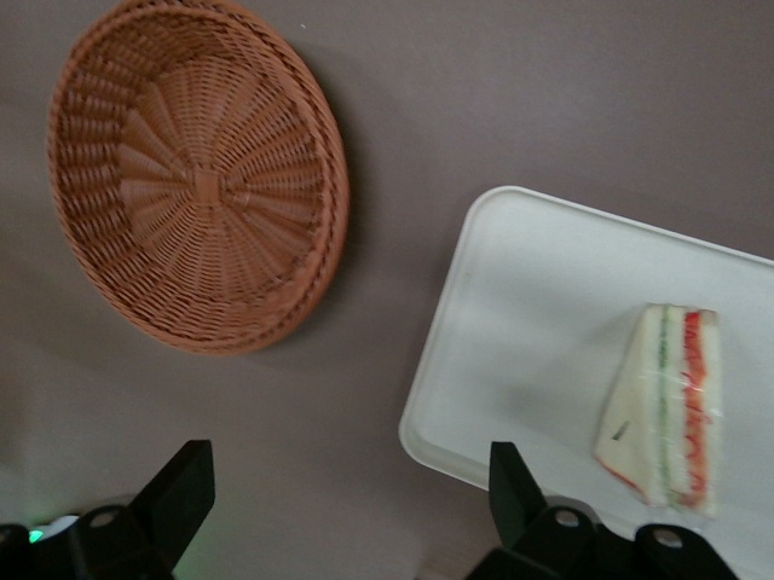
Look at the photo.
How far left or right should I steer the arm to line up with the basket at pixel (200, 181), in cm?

left 16.0 centimetres

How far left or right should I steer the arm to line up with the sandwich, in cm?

right 20.2 centimetres

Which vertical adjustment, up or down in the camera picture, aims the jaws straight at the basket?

up

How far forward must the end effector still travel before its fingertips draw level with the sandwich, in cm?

14.7 centimetres

